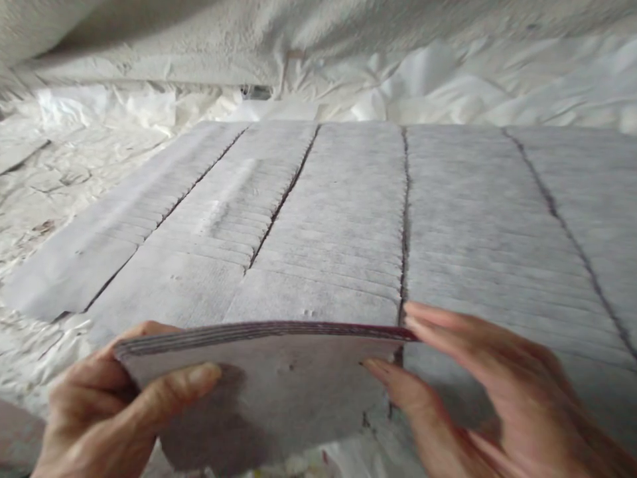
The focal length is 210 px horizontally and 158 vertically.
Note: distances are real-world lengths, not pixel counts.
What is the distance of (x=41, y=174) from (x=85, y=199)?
231 millimetres

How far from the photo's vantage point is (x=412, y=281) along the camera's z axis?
0.265m

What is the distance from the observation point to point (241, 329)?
0.105 m

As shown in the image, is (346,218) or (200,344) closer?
(200,344)

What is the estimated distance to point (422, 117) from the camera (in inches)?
21.73

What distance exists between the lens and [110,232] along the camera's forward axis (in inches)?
9.51

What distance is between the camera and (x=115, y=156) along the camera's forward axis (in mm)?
425

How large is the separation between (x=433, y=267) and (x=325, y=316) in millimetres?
139

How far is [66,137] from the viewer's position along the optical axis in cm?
46.6

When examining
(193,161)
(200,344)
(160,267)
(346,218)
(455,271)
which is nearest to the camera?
(200,344)

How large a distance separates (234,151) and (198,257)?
1.047ft

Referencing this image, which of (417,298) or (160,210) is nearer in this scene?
(417,298)

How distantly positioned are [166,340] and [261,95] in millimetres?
725

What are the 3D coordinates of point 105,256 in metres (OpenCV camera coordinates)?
(-0.284, 0.032, 0.219)

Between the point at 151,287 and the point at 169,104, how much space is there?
2.410 feet

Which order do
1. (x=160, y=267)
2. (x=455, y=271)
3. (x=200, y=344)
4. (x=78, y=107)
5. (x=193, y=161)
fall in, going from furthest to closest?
(x=78, y=107)
(x=193, y=161)
(x=455, y=271)
(x=160, y=267)
(x=200, y=344)

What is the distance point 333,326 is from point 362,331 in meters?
0.014

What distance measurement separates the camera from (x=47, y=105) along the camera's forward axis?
50.8 centimetres

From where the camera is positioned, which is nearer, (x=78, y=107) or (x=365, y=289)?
(x=365, y=289)

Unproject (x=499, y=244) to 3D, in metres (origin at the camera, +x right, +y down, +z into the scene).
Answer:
(0.192, 0.008, 0.313)

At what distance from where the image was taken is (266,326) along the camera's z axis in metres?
0.109

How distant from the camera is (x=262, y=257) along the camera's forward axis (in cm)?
25.3

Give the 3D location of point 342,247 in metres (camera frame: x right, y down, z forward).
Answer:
(0.025, 0.014, 0.279)
